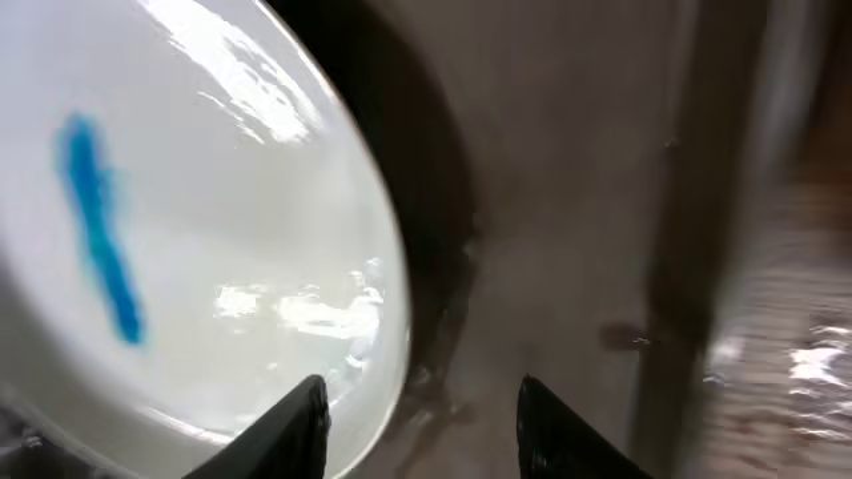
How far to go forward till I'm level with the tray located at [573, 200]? Approximately 0.029 meters.
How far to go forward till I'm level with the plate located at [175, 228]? Approximately 0.047 meters.
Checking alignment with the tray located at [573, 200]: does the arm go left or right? Right.
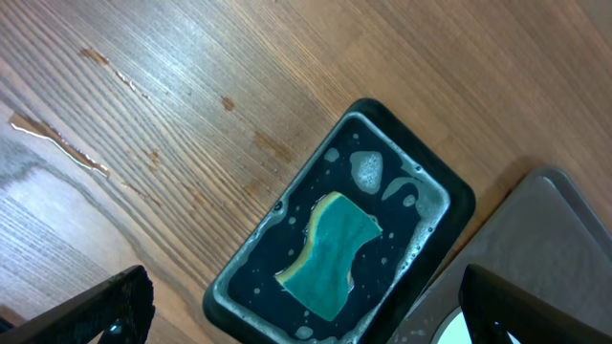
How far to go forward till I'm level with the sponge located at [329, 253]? Approximately 0.192 meters.
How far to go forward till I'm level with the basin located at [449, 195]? Approximately 0.254 meters.
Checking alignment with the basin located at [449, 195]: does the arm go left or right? Right.
